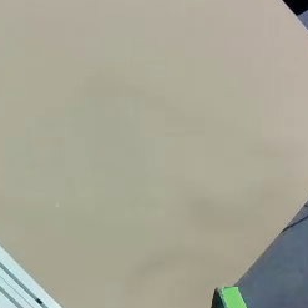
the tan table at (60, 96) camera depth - 24.5 in
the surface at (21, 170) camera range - 23.6 in
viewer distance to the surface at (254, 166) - 27.1 in
